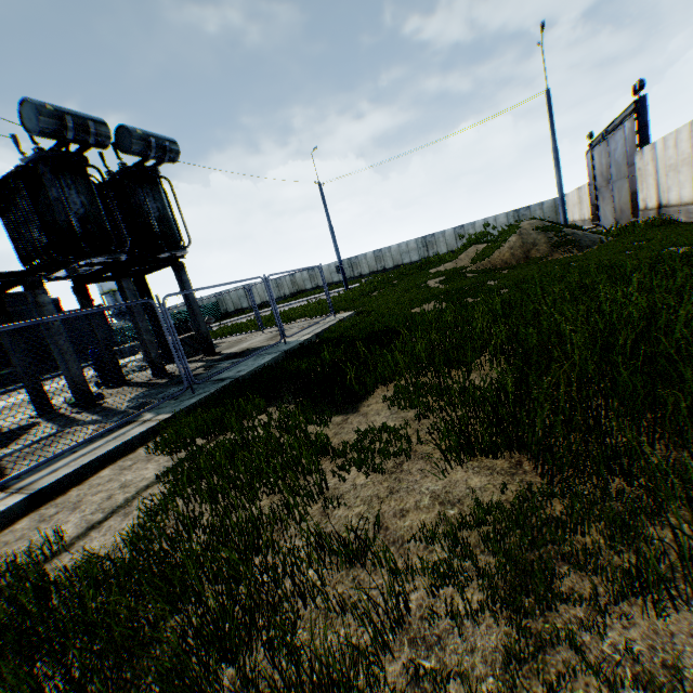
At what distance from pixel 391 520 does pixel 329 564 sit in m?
0.54

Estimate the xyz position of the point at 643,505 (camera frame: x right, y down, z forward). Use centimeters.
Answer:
(176, 94, 205)

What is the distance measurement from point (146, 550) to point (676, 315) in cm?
540

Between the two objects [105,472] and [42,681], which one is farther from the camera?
[105,472]

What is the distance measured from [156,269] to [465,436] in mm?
13159

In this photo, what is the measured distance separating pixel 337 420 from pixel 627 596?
10.8ft

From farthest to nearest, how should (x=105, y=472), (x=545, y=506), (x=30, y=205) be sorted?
(x=30, y=205), (x=105, y=472), (x=545, y=506)

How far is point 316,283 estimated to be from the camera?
53188 millimetres

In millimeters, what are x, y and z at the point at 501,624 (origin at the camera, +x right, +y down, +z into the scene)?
(765, 1368, 1706)

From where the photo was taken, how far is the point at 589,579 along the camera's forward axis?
180 cm

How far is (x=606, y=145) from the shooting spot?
2247cm

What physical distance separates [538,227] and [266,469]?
16802mm

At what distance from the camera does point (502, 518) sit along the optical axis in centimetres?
229

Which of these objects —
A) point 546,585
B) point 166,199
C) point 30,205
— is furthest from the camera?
point 166,199

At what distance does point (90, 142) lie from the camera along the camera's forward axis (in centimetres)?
932

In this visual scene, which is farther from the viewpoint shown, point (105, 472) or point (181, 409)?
point (181, 409)

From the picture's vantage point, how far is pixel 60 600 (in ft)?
7.36

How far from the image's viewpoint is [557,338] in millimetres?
4316

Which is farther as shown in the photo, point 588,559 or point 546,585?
point 588,559

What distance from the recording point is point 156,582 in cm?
223

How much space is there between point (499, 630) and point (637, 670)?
520 mm

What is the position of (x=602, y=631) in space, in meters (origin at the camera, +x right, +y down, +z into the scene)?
(1.13, 1.26, 1.53)

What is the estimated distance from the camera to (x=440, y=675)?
1571 mm
